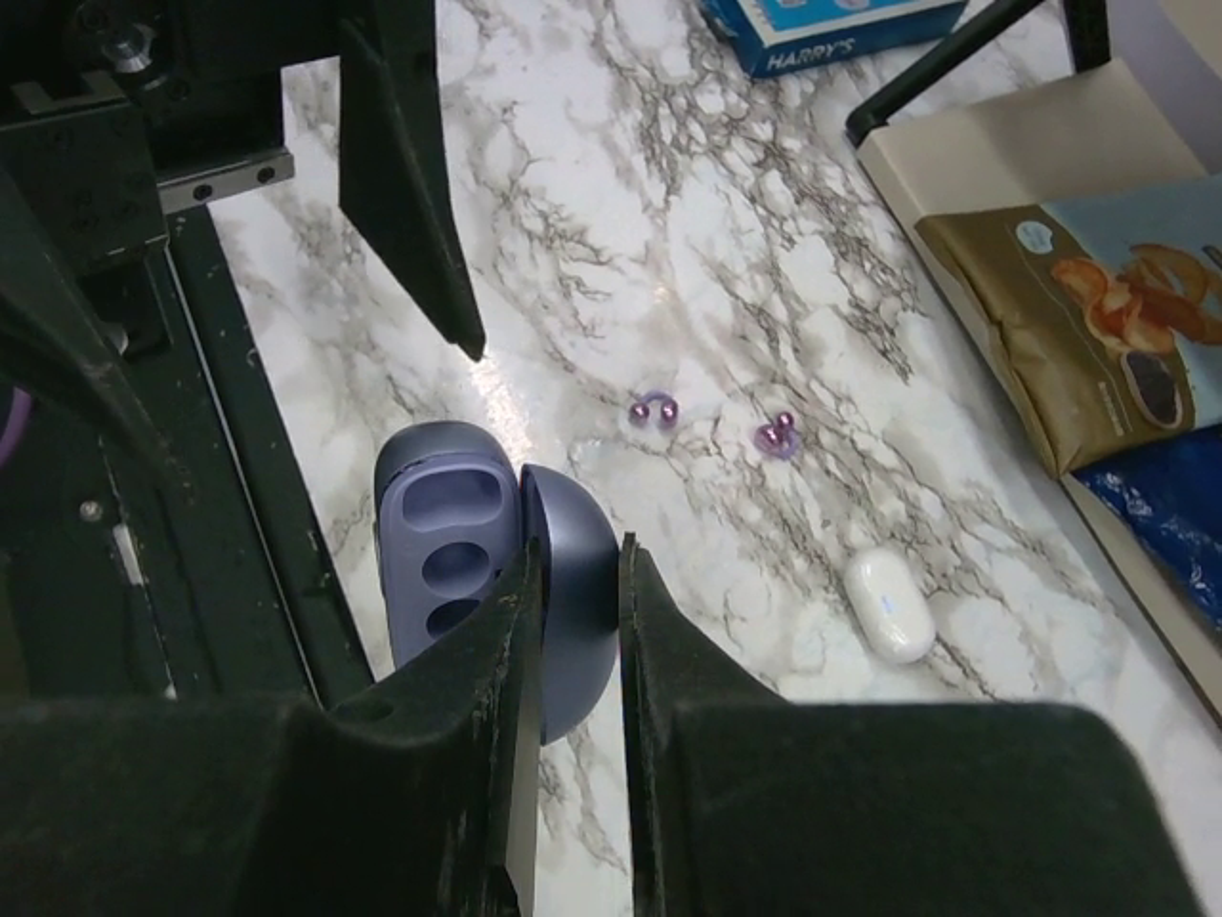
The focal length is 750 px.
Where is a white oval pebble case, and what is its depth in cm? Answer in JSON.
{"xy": [888, 604], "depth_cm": 42.1}
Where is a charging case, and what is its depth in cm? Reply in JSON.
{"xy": [447, 551], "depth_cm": 14.7}
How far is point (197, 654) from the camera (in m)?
0.393
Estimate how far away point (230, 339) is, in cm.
45.4
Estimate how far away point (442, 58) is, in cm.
54.3
